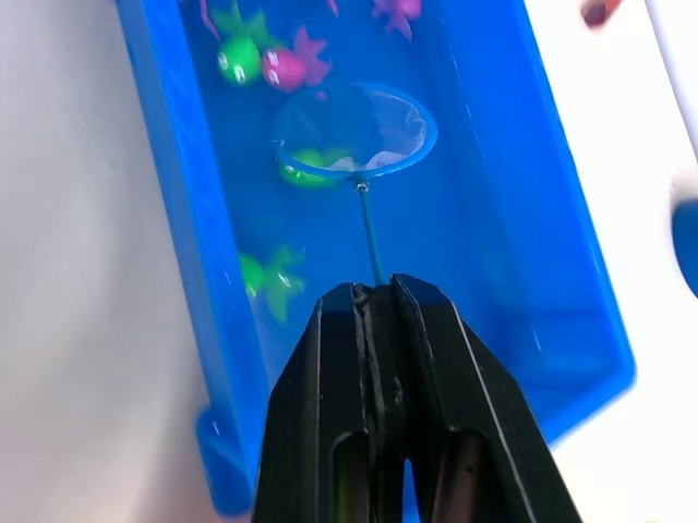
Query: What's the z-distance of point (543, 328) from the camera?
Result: 24.1 centimeters
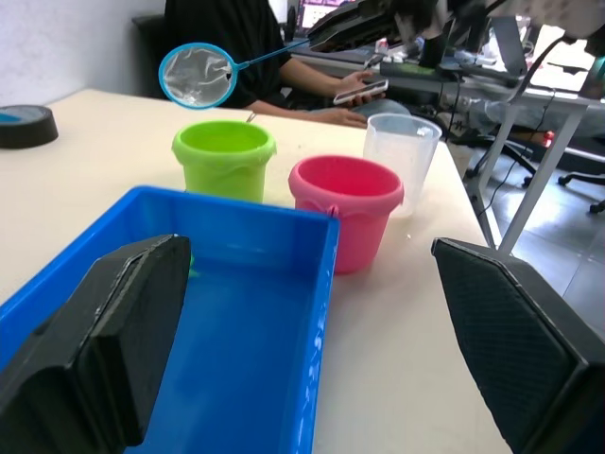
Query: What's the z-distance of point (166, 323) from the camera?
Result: 8.0 centimeters
